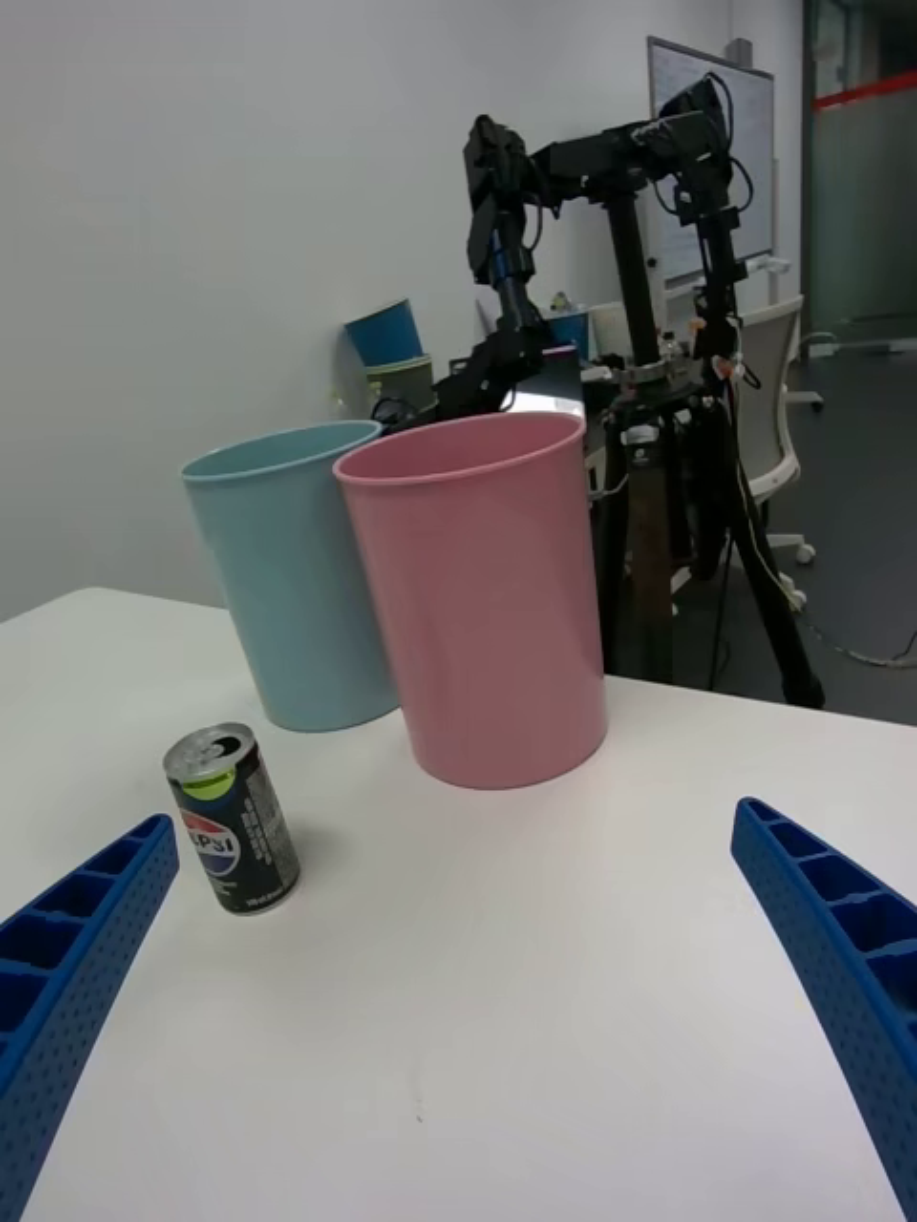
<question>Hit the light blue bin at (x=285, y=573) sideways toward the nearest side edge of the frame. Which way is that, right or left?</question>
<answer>left</answer>
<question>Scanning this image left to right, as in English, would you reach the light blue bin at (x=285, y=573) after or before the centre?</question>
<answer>before</answer>
